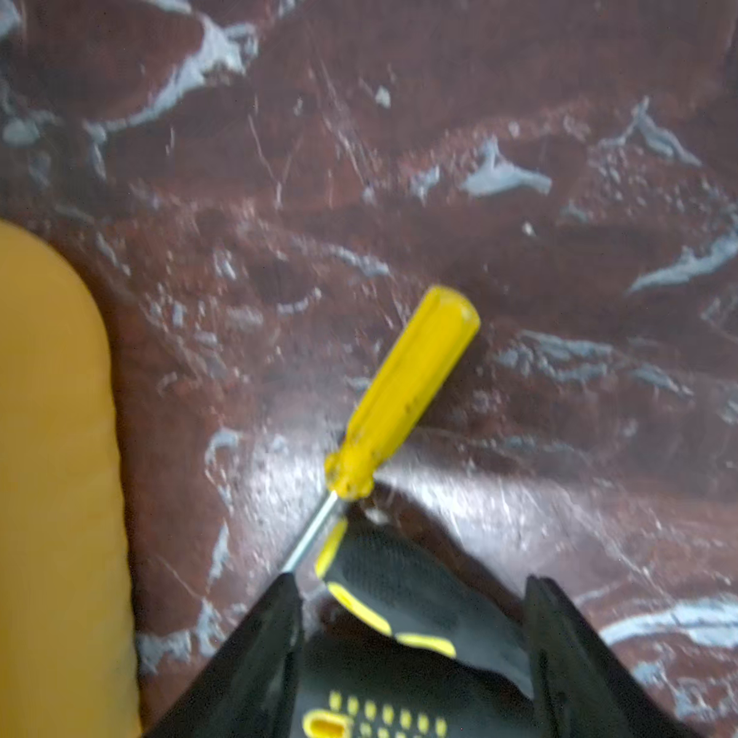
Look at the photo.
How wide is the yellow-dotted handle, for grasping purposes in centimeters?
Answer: A gripper closing on the yellow-dotted handle needs an opening of about 1.7 cm.
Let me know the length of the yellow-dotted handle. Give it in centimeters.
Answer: The true length of the yellow-dotted handle, not its pixel size, is 6.9 cm.
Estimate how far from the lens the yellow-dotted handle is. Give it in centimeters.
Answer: The yellow-dotted handle has a depth from the camera of 11.5 cm.
